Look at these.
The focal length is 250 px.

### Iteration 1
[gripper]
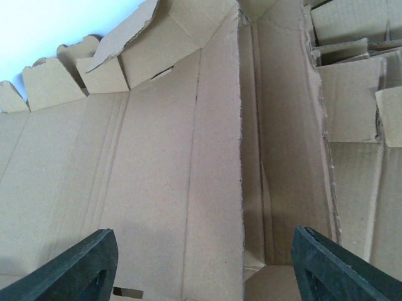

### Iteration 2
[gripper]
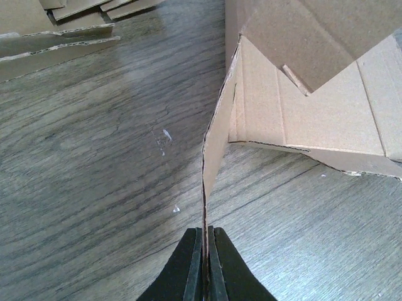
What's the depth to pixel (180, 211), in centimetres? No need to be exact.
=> 19 centimetres
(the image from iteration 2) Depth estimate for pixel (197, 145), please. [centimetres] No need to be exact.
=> 21 centimetres
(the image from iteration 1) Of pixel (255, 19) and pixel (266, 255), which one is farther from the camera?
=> Pixel (255, 19)
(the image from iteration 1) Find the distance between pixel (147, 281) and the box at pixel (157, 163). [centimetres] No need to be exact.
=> 8 centimetres
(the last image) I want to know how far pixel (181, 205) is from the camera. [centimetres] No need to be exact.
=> 20 centimetres
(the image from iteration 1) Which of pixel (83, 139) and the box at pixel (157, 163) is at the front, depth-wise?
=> The box at pixel (157, 163)
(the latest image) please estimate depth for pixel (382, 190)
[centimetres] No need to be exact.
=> 22 centimetres
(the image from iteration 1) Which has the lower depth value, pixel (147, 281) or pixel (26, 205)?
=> Pixel (147, 281)
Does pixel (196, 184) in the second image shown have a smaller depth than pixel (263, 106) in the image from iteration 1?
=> No
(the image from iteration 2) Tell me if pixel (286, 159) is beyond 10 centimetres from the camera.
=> Yes
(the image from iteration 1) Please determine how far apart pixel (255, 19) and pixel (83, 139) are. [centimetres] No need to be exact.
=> 18 centimetres
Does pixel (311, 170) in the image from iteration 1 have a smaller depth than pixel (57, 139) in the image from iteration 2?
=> Yes
